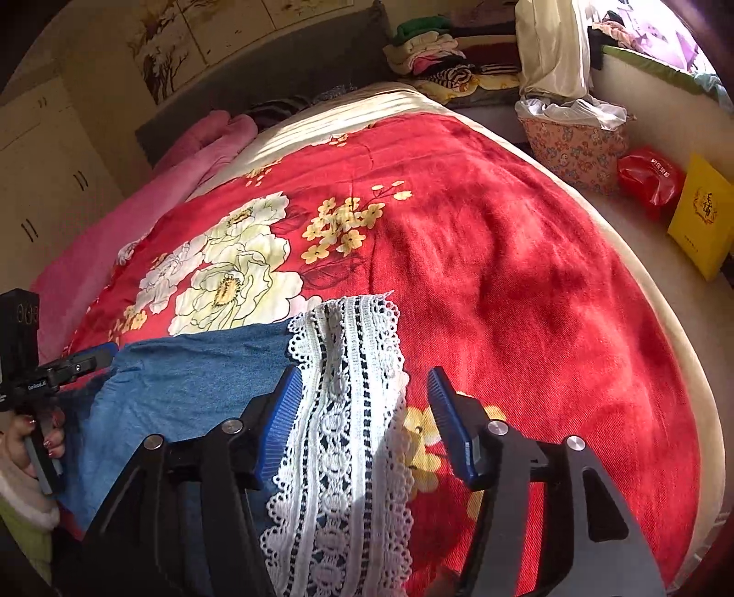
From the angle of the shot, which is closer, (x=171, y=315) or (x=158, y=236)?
(x=171, y=315)

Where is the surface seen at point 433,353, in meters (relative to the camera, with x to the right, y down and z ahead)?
(0.037, 0.028, 0.147)

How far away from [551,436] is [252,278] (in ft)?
0.860

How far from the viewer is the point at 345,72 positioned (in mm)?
1378

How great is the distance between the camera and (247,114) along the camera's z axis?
1.306 metres

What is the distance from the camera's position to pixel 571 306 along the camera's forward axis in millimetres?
125

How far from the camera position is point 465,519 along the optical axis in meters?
0.087

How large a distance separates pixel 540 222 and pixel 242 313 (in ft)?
0.804

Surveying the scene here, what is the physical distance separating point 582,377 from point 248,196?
1.673 feet

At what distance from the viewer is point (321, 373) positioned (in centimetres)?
14.7

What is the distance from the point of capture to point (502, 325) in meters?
0.144

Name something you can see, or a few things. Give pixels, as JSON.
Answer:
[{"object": "lace hem", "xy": [349, 368]}]

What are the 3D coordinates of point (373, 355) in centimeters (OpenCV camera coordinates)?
(0.5, 2.6, 14.0)

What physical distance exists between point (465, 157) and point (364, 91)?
4.066 ft

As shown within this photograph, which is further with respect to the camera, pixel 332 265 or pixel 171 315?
pixel 171 315

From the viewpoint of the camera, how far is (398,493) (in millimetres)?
100

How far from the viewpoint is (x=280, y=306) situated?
8.35 inches

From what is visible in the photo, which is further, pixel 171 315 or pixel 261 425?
pixel 171 315
